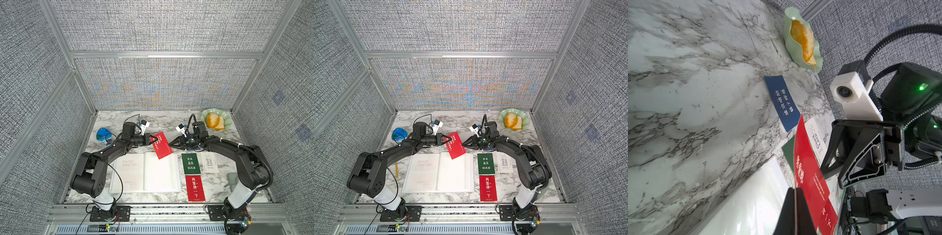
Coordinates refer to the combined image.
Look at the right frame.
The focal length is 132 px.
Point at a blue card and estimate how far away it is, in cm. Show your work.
Position in the image: (782, 102)
Edge pixels: (772, 76), (794, 126)
Size in the image = sqrt((794 - 772)^2 + (126 - 76)^2) = 55 px
Real size ≈ 14.0 cm
Depth = focal length * real size / size in the image = 132 * 14.0 / 55 = 33.6 cm
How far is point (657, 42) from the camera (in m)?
0.17
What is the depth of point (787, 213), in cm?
6.5
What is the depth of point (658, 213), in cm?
13.5
